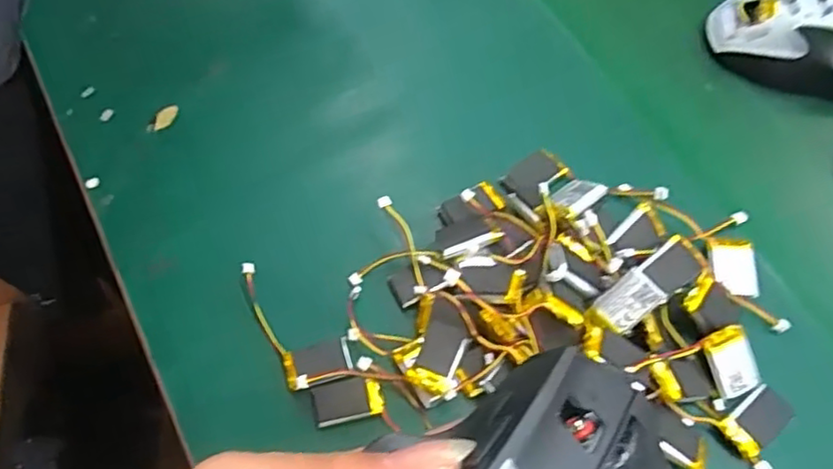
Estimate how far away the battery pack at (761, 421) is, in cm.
29.0
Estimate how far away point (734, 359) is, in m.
0.294
